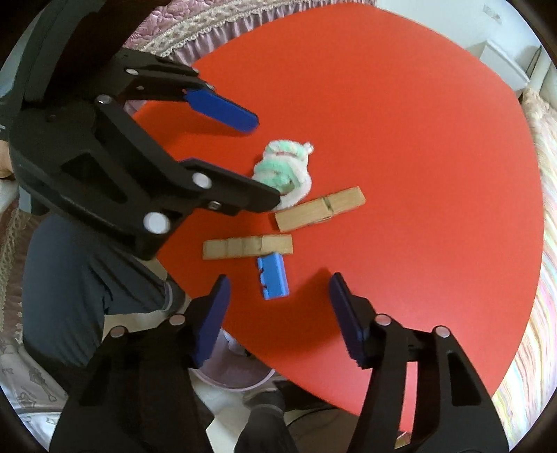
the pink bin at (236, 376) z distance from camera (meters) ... 0.387
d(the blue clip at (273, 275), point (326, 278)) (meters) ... 0.032
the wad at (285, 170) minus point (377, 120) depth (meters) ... -0.043
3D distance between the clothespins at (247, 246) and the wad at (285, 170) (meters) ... 0.052
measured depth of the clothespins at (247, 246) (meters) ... 0.132
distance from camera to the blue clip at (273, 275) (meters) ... 0.123
